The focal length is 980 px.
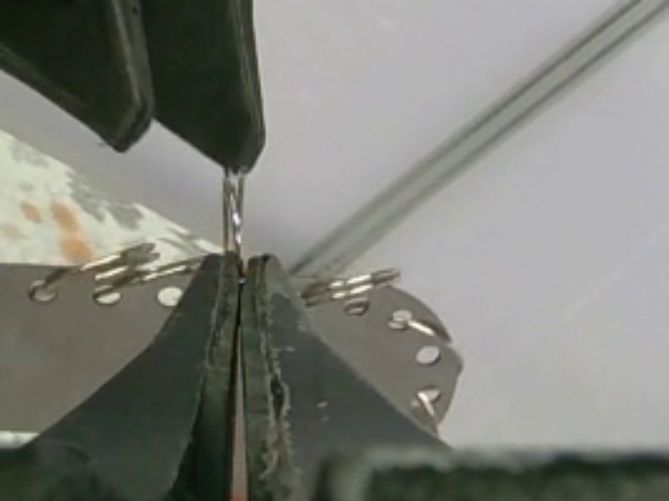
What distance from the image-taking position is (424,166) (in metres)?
1.10

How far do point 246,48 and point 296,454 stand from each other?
18.9 cm

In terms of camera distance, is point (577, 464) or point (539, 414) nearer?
point (577, 464)

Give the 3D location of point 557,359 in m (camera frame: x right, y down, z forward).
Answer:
(0.202, 0.097, 0.930)

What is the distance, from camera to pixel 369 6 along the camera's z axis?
0.93 m

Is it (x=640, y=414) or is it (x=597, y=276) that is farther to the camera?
(x=597, y=276)

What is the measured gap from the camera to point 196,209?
41.39 inches

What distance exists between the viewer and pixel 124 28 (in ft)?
0.69

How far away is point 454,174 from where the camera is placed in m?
1.09

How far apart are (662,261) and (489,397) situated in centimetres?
20.3

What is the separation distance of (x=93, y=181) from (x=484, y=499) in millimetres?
903

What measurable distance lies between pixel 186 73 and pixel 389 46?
2.400 ft

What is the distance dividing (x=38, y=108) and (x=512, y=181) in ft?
1.60

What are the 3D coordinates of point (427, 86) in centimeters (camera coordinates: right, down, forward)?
(9.5, -17.1, 102.0)

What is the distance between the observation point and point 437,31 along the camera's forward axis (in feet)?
3.19

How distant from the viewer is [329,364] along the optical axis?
10.4cm

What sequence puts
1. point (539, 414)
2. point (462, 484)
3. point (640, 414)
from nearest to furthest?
point (462, 484)
point (640, 414)
point (539, 414)

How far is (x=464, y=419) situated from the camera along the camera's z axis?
97.4 cm

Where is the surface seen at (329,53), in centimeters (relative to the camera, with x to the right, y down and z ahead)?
(-0.6, -19.4, 95.7)

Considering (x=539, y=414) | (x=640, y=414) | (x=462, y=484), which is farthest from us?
(x=539, y=414)

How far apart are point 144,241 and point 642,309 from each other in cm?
45.1

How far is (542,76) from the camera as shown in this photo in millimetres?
1035
